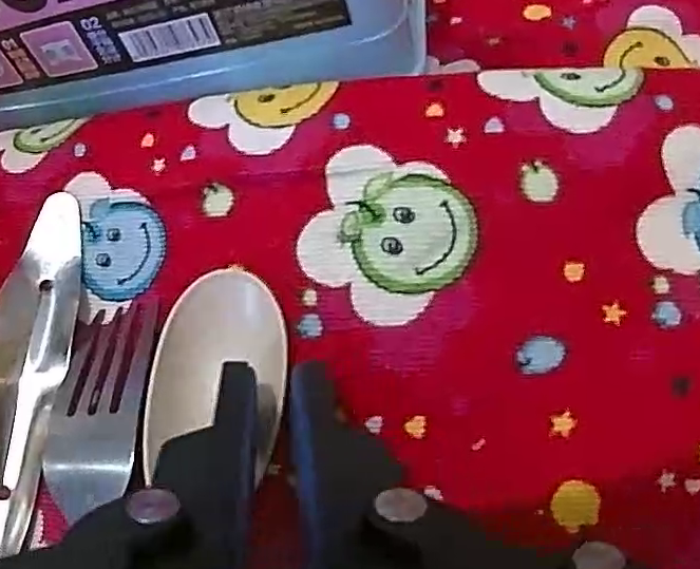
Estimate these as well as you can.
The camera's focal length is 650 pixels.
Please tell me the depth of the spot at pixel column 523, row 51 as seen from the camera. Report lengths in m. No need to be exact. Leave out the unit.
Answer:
0.17
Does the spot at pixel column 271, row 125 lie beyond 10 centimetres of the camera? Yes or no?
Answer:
Yes.
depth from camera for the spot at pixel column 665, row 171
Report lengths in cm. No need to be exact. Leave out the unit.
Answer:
12
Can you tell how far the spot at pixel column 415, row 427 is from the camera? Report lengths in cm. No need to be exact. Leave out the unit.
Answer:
12
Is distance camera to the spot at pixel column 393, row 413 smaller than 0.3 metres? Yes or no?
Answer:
Yes.
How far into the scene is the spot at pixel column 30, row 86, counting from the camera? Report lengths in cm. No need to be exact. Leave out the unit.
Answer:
17
